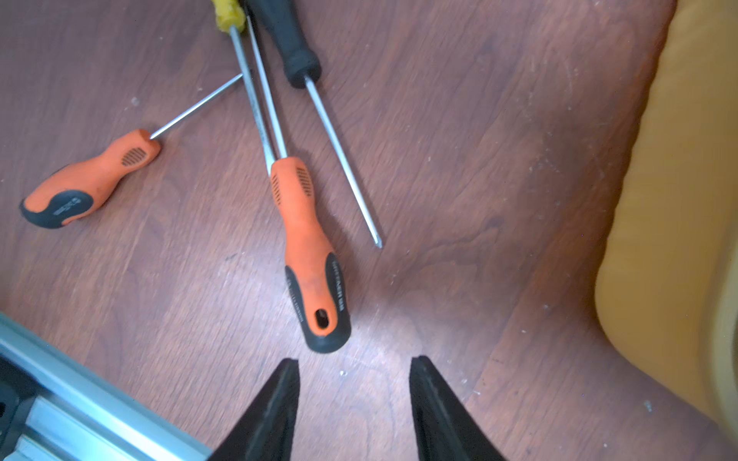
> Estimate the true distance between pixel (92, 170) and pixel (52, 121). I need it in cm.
about 5.7 centimetres
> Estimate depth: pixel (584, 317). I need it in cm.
about 14.7 centimetres
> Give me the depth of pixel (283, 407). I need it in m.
about 0.073 metres
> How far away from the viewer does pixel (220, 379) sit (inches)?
about 6.5 inches
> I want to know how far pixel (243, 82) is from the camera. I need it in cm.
about 15.9 centimetres
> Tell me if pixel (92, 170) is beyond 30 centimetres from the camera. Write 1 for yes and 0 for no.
0
